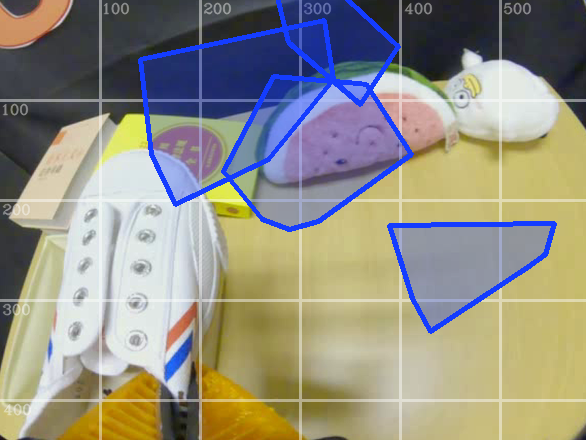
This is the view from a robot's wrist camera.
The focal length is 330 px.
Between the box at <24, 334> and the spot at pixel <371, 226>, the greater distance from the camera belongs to the spot at pixel <371, 226>.
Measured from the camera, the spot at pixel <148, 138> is 19.6 inches away.
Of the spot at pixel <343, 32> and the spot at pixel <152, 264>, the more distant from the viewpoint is the spot at pixel <343, 32>.
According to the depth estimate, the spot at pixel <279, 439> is 3.2 inches from the camera.
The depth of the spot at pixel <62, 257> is 14.0 inches.
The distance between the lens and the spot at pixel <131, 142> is 19.3 inches.
